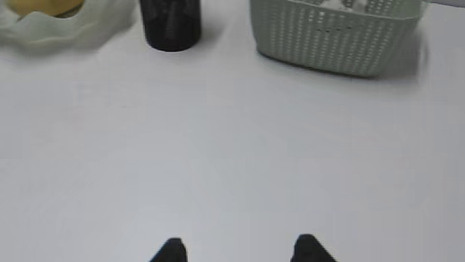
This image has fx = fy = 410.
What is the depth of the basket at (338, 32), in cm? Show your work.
True span: about 17.7 cm
Opposite edges: (253, 38), (406, 38)
Span in the image = 406 - 253 = 153 px
Depth = focal length * true span / span in the image = 410 * 17.7 / 153 = 47.4 cm
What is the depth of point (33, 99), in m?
0.471
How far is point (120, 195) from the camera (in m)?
0.399
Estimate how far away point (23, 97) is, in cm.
47.1
